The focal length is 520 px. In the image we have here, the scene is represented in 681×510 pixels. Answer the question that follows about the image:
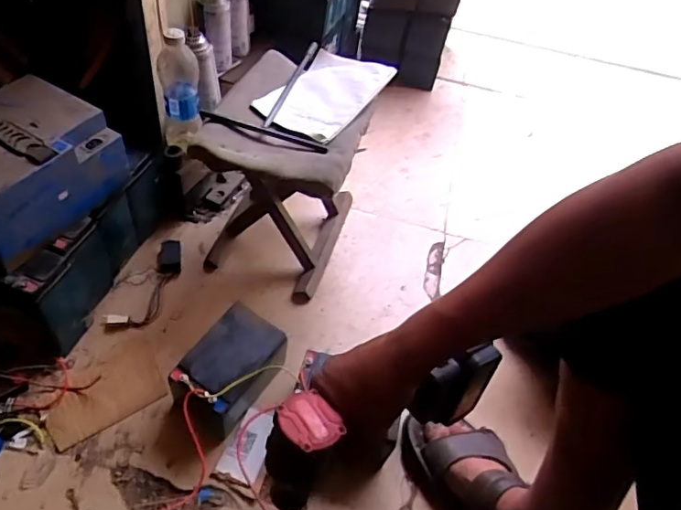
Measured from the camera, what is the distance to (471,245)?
1.076m

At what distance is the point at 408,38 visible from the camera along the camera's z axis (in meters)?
1.414

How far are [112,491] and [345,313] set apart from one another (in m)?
0.449

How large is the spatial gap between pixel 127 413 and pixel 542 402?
2.091ft

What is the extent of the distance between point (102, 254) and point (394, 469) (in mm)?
574

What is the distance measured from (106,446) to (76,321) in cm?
19.9

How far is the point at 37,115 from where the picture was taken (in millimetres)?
699

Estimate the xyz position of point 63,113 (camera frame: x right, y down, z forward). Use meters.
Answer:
(-0.394, -0.202, 0.711)

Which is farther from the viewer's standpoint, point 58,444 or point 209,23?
point 209,23

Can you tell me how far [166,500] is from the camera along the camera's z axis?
702mm

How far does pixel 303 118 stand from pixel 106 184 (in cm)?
31.6

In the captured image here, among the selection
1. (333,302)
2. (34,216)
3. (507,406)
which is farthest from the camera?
(333,302)

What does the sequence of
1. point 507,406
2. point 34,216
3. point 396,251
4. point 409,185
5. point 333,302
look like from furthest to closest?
point 409,185
point 396,251
point 333,302
point 507,406
point 34,216

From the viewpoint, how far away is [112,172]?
2.497 ft

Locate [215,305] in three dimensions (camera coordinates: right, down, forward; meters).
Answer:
(-0.220, 0.088, 0.906)

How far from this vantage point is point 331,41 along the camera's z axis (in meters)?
1.241

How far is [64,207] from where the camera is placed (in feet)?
2.320

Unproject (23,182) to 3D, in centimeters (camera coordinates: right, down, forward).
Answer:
(-39.3, -9.0, 62.0)

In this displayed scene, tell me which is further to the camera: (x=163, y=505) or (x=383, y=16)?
(x=383, y=16)

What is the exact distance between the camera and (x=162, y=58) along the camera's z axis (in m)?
0.802

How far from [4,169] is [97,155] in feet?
0.398

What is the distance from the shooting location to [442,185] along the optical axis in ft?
3.927

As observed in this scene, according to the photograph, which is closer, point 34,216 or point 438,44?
point 34,216
